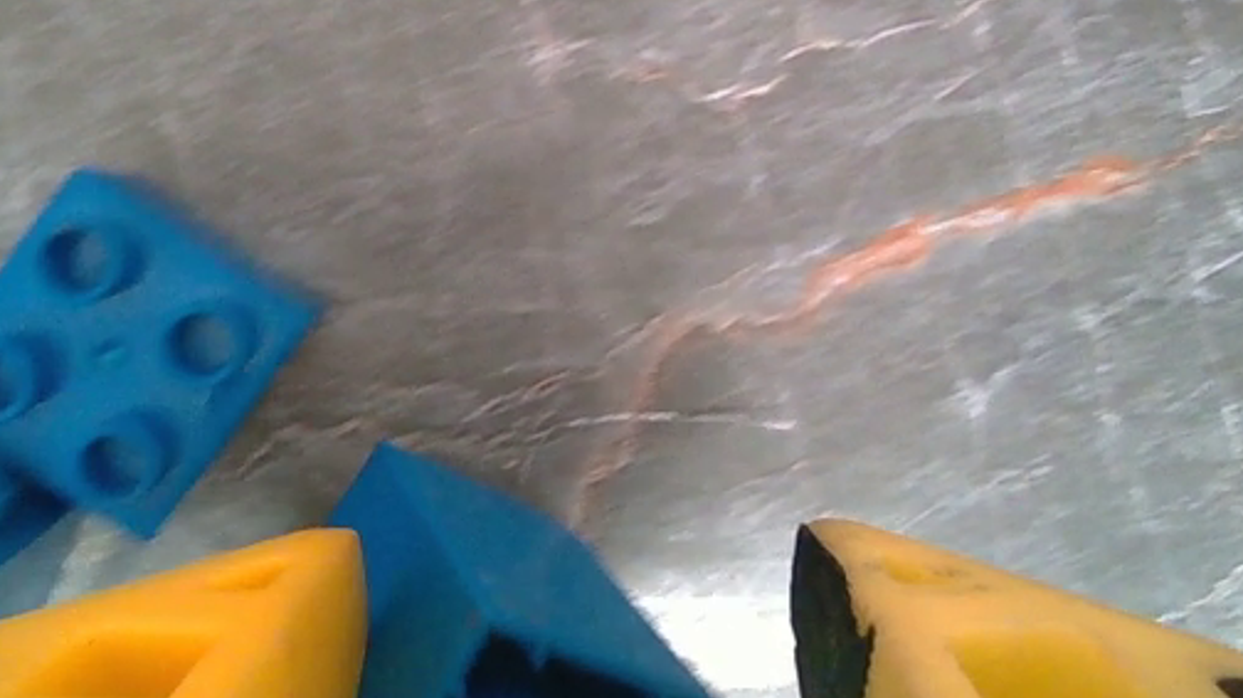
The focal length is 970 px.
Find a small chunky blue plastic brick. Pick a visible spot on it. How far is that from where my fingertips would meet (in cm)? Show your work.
Where the fingertips would meet: pixel (569, 576), depth ~ 9.4 cm
Small chunky blue plastic brick: pixel (122, 344), depth ~ 10.9 cm
Ahead = object depth - fingertip depth = 10.9 - 9.4 = 1.5 cm
Right of the fingertips ~ -5.0 cm
Down from the fingertips ~ -2.0 cm
Total distance = sqrt(ahead**2 + right**2 + down**2) = sqrt(1.5**2 + (-5.0)**2 + (-2.0)**2) = 5.6 cm
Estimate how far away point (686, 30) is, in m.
0.136
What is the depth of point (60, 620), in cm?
7.3
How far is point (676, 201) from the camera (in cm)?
13.6
